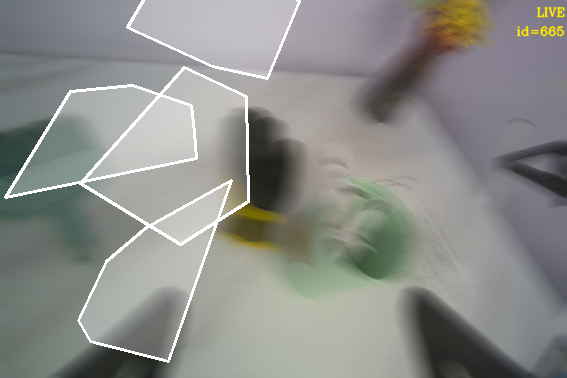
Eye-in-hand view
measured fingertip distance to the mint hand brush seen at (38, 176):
14.2 in.
